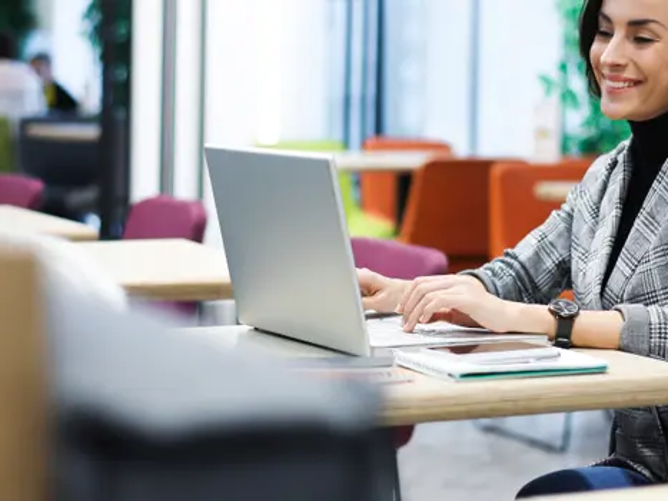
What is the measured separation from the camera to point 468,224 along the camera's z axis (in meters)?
5.73

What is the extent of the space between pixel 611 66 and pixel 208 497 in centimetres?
173

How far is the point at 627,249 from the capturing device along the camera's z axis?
81.6 inches

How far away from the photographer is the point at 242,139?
245 inches

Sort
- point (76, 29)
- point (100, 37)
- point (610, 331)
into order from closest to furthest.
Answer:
point (610, 331)
point (100, 37)
point (76, 29)

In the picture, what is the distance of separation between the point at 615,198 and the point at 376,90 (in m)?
8.71

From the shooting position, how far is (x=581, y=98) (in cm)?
805

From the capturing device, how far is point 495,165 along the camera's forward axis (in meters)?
5.44

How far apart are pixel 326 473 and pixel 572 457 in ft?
13.2

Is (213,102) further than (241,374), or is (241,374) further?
(213,102)

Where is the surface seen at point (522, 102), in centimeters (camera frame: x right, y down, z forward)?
(118, -93, 933)

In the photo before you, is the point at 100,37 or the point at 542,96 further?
the point at 542,96

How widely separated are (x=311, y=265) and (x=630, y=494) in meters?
0.64

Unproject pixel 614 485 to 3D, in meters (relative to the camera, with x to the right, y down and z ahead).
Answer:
(0.38, 0.32, 2.02)

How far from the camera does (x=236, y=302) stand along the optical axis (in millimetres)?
2068

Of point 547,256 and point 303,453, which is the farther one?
point 547,256

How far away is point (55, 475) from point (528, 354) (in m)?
1.38

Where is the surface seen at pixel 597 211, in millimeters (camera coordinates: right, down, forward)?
(393, -59, 2222)

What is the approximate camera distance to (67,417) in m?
0.44

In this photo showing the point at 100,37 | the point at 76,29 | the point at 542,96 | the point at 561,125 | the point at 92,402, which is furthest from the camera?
the point at 76,29

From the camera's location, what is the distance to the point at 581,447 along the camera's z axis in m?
4.55

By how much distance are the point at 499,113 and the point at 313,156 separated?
317 inches

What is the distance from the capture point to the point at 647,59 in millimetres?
2068
